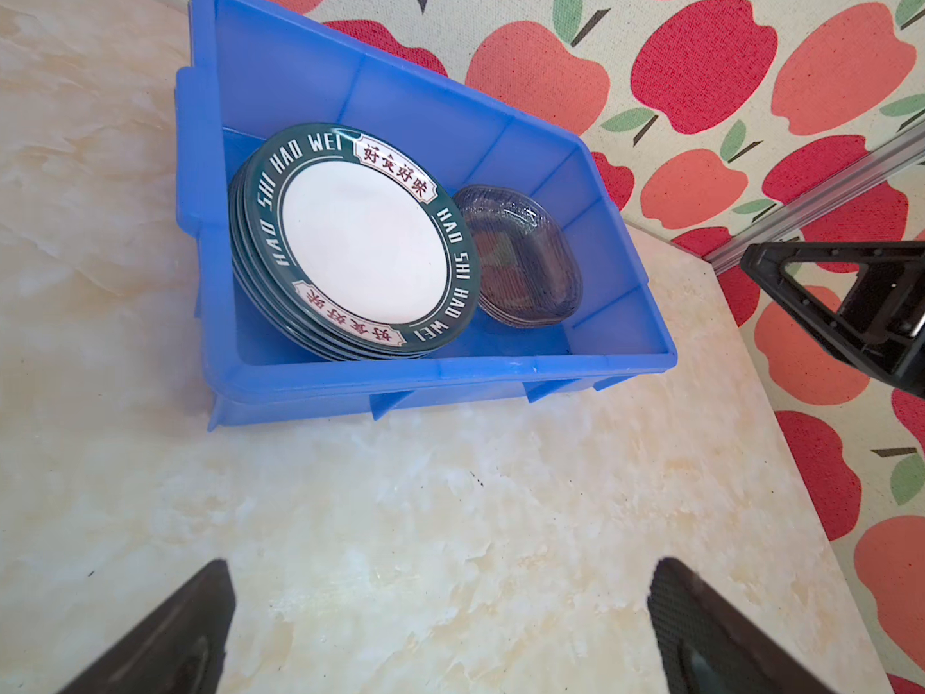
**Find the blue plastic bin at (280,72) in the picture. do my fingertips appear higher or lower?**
Lower

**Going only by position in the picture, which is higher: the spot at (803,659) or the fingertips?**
The fingertips

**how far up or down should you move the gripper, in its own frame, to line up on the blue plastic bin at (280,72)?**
10.5cm up

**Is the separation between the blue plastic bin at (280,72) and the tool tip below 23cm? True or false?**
False

